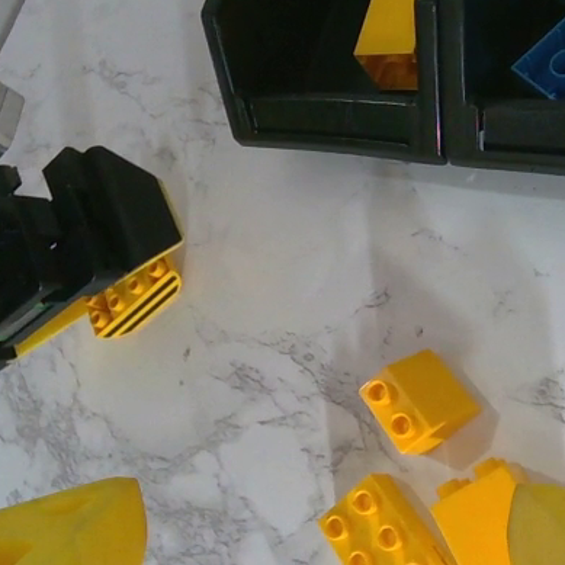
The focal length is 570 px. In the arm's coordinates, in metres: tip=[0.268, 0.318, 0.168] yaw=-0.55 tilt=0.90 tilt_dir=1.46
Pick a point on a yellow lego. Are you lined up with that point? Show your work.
Yellow lego: at (379, 539)
Going straight down, the gripper lands at: (497, 509)
Gap right in the picture ≈ -0.047 m
Gap up in the picture ≈ -0.011 m
Picture right, in the arm's axes = (cos(yaw), sin(yaw)) = (cos(-0.55), sin(-0.55)) = (0.853, -0.523)
Picture up, in the arm's axes = (-sin(yaw), cos(yaw)) = (0.523, 0.853)
Move = gap right × picture right + gap up × picture up = -0.047 × (0.853, -0.523) + (-0.011) × (0.523, 0.853) = (-0.046, 0.015) m
New position = tip + move = (0.268, 0.318) + (-0.046, 0.015) = (0.222, 0.333) m
Distance to move = √((-0.046)² + 0.015²) = 0.048 m
Lined up (within 0.02 m)? 0.048 ≥ 0.02, so no
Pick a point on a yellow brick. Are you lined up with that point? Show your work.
Yellow brick: at (471, 511)
Going straight down, the gripper lands at: (497, 509)
Gap right in the picture ≈ -0.009 m
Gap up in the picture ≈ -0.001 m
Picture right, in the arm's axes = (cos(yaw), sin(yaw)) = (cos(-0.55), sin(-0.55)) = (0.853, -0.523)
Picture up, in the arm's axes = (-sin(yaw), cos(yaw)) = (0.523, 0.853)
Move = gap right × picture right + gap up × picture up = -0.009 × (0.853, -0.523) + (-0.001) × (0.523, 0.853) = (-0.008, 0.004) m
New position = tip + move = (0.268, 0.318) + (-0.008, 0.004) = (0.260, 0.322) m
Distance to move = √((-0.008)² + 0.004²) = 0.009 m
Lined up (within 0.02 m)? 0.009 < 0.02, so yes
